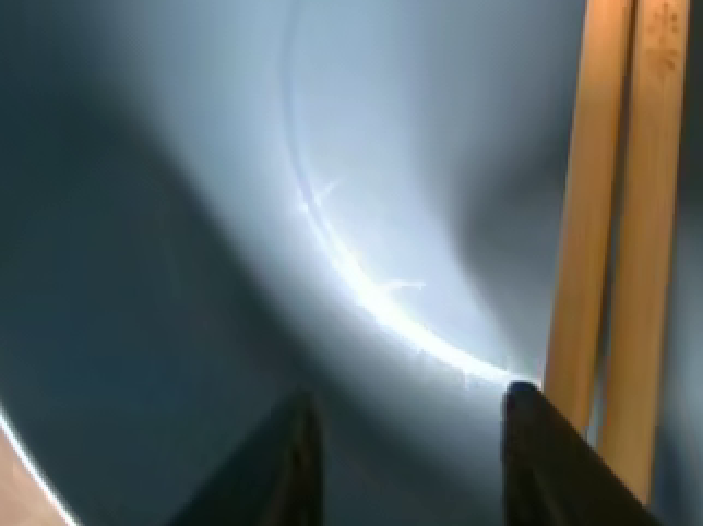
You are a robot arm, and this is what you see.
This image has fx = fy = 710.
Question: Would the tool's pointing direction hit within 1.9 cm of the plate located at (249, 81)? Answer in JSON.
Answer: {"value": false}

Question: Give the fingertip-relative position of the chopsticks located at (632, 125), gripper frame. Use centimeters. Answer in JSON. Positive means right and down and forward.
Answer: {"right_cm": 3.7, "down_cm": -3.3, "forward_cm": 3.4}

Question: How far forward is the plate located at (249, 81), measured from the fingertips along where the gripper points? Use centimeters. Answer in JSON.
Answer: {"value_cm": 6.1}

